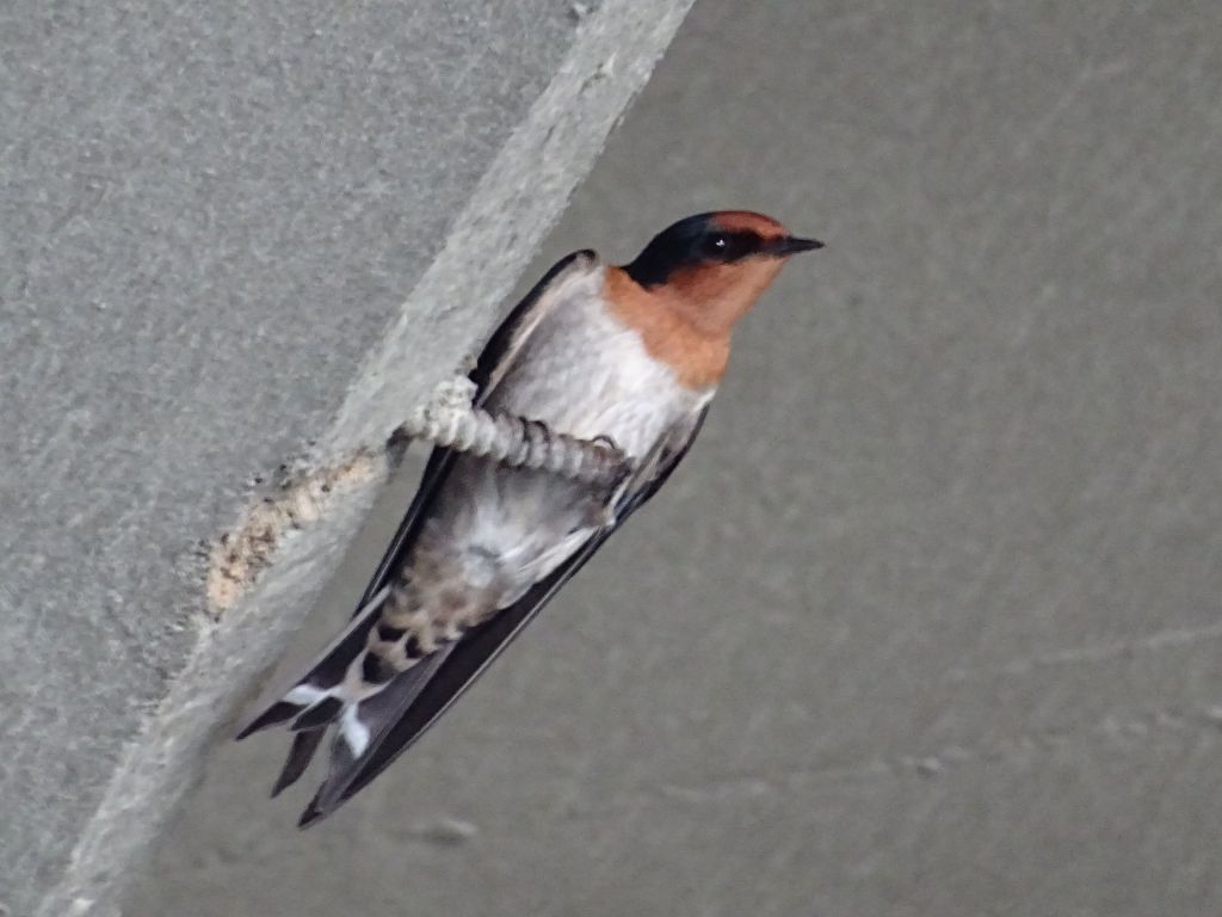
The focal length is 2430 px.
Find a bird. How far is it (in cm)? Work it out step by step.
Location: (530, 518)
Edges: (276, 793), (746, 210)
Size in the image = sqrt((746 - 276)^2 + (793 - 210)^2) = 749 px
Real size: about 13.5 cm
Depth = focal length * real size / size in the image = 2430 * 13.5 / 749 = 43.8 cm
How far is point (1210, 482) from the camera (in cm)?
57.7
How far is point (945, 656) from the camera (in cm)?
59.5
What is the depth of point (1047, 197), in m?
0.515
